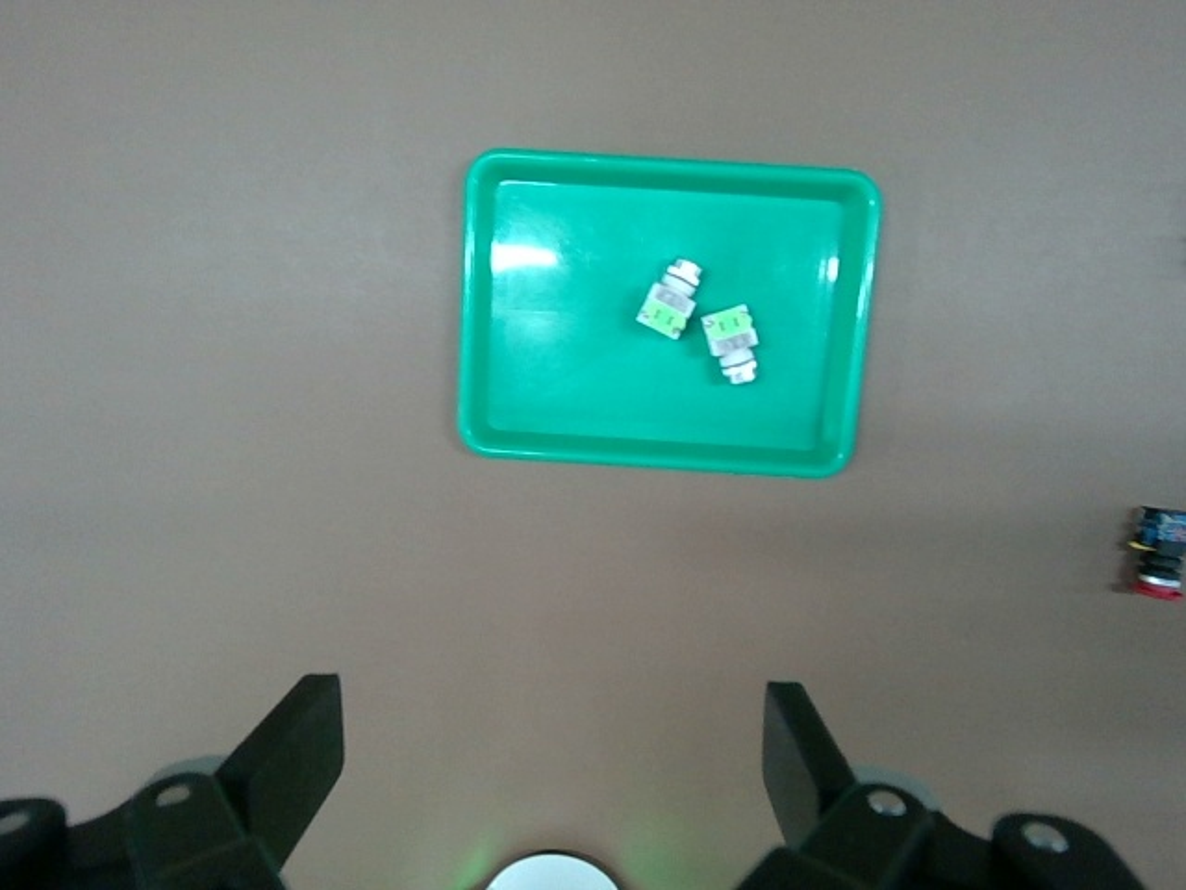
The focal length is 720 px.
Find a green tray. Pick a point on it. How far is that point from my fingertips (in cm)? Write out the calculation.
Where the fingertips would meet: at (553, 724), depth ≈ 16.4 cm
Green tray: at (569, 232), depth ≈ 60.8 cm
Forward = object depth - fingertip depth = 60.8 - 16.4 = 44.4 cm
Right of the fingertips ≈ -1.4 cm
Down from the fingertips ≈ -24.9 cm
Straight-line distance = √(forward² + right² + down²) = √(44.4² + (-1.4)² + (-24.9)²) = 50.9 cm
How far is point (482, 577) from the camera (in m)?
0.663
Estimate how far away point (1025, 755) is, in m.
0.686
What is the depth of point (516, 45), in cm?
58.2
